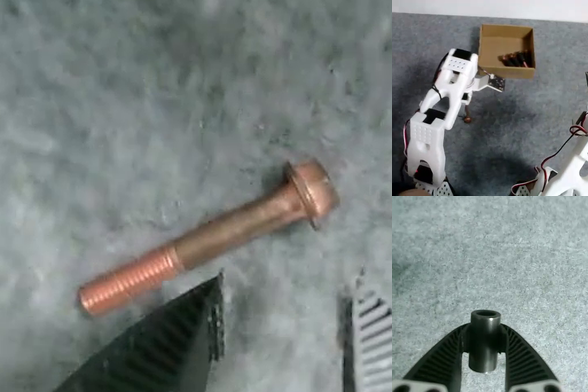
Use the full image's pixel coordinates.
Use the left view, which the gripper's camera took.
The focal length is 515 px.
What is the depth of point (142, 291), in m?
0.153
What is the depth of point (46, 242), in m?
0.142
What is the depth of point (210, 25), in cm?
12.9
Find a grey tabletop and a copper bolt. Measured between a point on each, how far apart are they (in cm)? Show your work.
Grey tabletop: at (60, 51), depth ~ 12.4 cm
Copper bolt: at (212, 238), depth ~ 15.1 cm
Difference in the image plane ~ 5.8 cm
Depth difference = 15.1 - 12.4 = 2.7 cm
Straight-line distance = sqrt(difference in the image plane**2 + depth difference**2) = sqrt(5.8**2 + 2.7**2) = 6.4 cm
